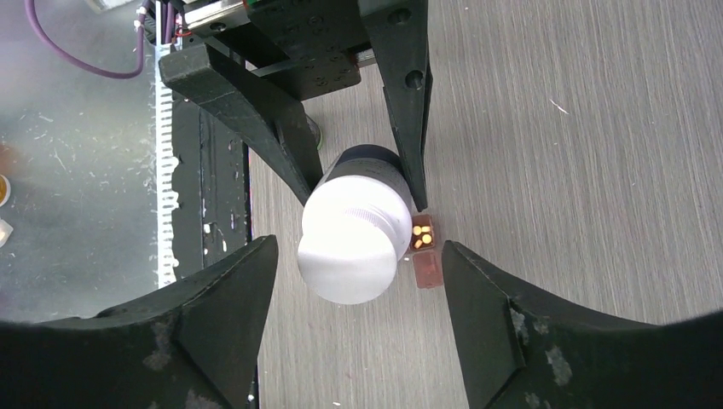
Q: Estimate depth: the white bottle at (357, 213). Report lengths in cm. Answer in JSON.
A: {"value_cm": 13.9}
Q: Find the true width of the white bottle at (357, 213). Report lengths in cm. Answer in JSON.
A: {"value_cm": 4.8}
